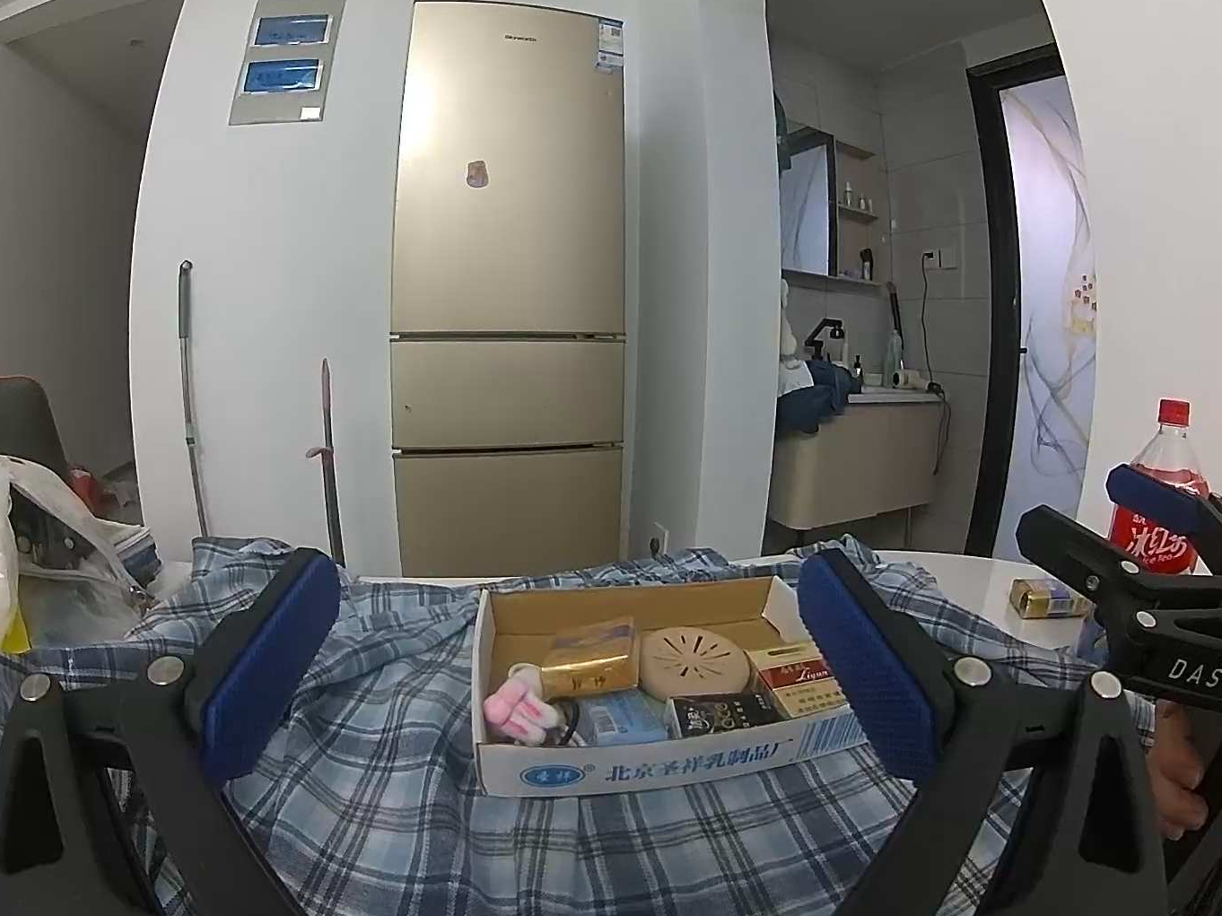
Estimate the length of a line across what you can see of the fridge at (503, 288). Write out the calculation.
Physical size ≈ 51.4 cm
Edges: (392, 288), (624, 288)
Apparent size = 624 − 392 = 232 px
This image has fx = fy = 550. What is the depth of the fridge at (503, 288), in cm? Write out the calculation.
Depth = focal length × physical size ÷ apparent size = 550 × 51.4 ÷ 232 = 121.9 cm
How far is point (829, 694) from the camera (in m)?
0.273
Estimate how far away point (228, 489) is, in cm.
148.8
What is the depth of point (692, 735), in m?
0.247
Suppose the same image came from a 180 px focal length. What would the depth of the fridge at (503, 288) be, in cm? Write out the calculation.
Depth = focal length × physical size ÷ apparent size = 180 × 51.4 ÷ 232 = 39.9 cm
